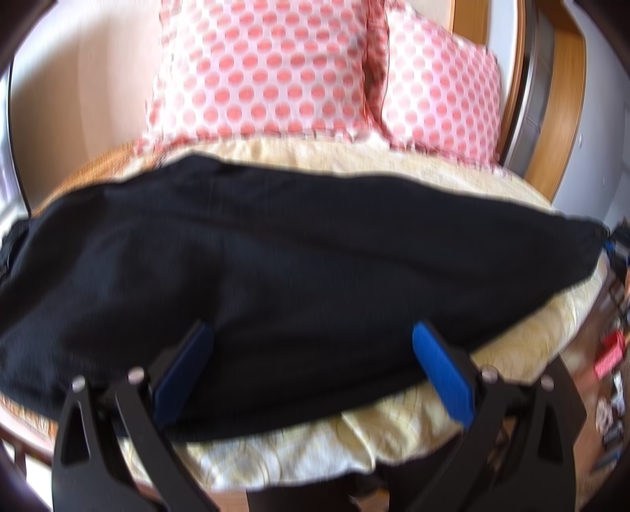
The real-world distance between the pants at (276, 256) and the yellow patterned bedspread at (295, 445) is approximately 10 centimeters.
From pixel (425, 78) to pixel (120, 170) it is 63 centimeters.
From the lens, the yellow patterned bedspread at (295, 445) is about 8 centimeters away.
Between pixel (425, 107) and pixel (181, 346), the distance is 59 centimeters.
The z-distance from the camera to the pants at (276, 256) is 14 centimeters.
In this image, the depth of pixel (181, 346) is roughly 8 centimeters.
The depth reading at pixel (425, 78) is 39 centimeters.
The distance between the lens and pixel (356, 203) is 19 centimeters.
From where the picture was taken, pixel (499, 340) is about 12 centimeters away.
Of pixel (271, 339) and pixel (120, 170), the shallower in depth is pixel (271, 339).
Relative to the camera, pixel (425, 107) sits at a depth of 42 centimeters.
